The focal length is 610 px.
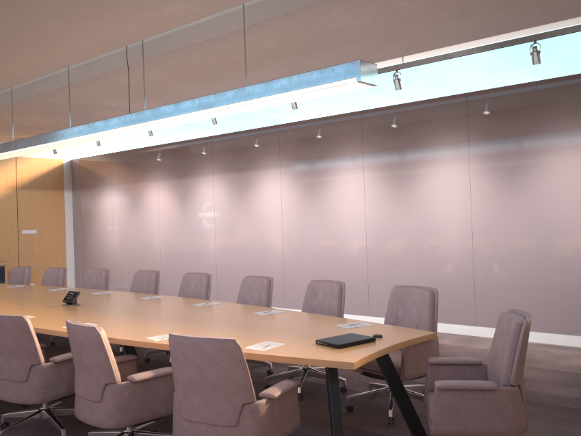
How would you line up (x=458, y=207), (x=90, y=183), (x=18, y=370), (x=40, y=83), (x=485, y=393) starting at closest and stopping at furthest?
1. (x=485, y=393)
2. (x=18, y=370)
3. (x=40, y=83)
4. (x=458, y=207)
5. (x=90, y=183)

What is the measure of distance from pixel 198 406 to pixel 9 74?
4.30 m

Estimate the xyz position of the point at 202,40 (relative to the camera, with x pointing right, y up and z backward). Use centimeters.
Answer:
(-76, 152, -515)

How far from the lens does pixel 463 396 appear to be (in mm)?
3389

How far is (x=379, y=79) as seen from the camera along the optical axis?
8798 mm

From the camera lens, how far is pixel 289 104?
9.88m

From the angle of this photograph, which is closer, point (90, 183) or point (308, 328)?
point (308, 328)

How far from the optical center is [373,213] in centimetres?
854

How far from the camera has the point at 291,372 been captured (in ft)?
18.2

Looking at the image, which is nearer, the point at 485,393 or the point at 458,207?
the point at 485,393

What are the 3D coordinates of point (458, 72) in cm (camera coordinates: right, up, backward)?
(221, 192, -803)

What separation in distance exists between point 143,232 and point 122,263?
3.22ft

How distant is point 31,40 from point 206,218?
6051 millimetres

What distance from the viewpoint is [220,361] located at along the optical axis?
319 cm

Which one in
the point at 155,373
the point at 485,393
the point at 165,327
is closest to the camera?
the point at 485,393

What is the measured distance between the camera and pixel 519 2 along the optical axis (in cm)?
451

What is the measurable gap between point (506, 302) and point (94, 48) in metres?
5.41

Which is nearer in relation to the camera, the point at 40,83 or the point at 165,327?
the point at 165,327

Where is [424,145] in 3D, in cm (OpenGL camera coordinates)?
(176, 96, -801)

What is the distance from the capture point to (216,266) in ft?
34.8

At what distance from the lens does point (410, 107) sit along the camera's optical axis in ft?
26.7

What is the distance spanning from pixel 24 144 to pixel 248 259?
4450 millimetres

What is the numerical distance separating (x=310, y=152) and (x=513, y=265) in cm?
341
